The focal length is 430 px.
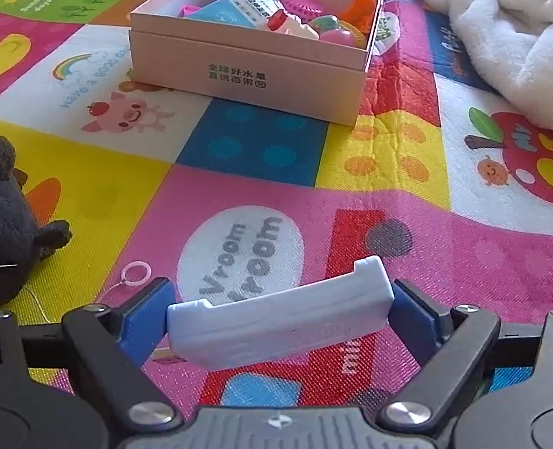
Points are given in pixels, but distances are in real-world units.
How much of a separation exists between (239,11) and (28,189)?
0.236 meters

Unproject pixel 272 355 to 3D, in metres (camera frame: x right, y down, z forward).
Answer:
(-0.001, 0.038, 0.121)

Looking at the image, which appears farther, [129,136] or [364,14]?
[364,14]

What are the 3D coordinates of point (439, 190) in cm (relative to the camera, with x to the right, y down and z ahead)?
(11.4, -2.2, 28.9)

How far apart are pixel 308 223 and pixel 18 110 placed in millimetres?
266

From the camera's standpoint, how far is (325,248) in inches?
9.98

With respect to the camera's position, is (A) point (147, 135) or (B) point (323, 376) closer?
(B) point (323, 376)

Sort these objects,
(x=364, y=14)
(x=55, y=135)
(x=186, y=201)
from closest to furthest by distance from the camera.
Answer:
(x=186, y=201)
(x=55, y=135)
(x=364, y=14)

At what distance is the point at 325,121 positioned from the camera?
0.334 meters

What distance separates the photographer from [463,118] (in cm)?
34.8

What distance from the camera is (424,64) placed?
1.333ft

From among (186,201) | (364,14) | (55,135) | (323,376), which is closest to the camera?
(323,376)

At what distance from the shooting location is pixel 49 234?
0.195 metres

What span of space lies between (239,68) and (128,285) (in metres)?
0.187

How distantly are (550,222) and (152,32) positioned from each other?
1.126ft

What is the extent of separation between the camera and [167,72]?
34.0 centimetres

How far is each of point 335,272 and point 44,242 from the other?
15.7 cm

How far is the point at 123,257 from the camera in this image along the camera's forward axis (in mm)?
240

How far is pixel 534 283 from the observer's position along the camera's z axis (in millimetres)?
243

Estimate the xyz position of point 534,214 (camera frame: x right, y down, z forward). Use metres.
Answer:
(0.189, -0.003, 0.280)

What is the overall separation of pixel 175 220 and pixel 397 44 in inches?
12.61

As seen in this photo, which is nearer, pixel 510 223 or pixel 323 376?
pixel 323 376

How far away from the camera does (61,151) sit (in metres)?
0.293
